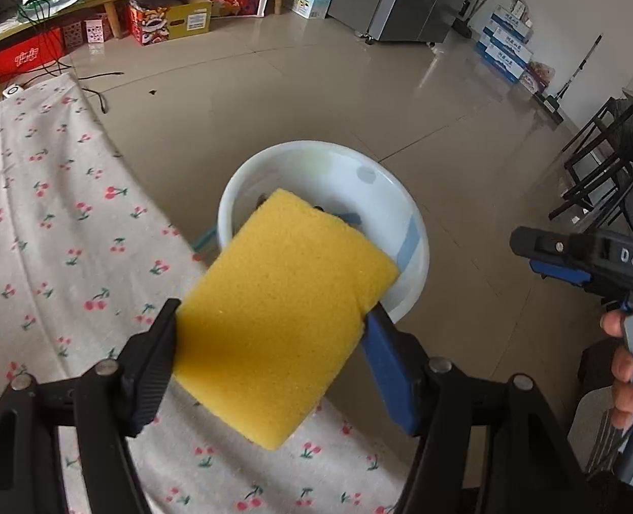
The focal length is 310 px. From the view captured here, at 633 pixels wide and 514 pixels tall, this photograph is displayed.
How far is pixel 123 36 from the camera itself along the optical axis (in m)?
0.748

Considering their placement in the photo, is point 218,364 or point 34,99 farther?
point 34,99

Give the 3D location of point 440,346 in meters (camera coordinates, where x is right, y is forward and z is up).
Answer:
(0.267, 0.612, -0.194)

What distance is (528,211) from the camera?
0.999m

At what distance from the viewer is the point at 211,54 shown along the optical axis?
0.826 m

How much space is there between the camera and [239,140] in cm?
68.0

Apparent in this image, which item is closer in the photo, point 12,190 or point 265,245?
point 265,245

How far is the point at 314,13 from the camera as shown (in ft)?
3.937

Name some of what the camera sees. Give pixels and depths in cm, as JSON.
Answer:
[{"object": "white bin", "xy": [391, 206], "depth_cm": 31.2}, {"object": "cherry-print tablecloth", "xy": [31, 221], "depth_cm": 15.5}, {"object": "yellow sponge", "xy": [285, 308], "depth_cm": 10.5}]

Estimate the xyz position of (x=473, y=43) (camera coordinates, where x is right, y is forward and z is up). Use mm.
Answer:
(1663, 2274, 2011)

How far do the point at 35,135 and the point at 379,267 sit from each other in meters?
0.306

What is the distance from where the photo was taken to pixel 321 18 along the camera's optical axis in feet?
4.099

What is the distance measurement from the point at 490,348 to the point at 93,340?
30.40 inches

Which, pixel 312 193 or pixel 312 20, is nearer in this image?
pixel 312 193

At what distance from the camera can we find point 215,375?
0.095m

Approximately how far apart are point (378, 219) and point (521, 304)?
70.5 cm

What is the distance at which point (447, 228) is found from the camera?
0.776m

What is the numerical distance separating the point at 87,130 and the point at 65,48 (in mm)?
972
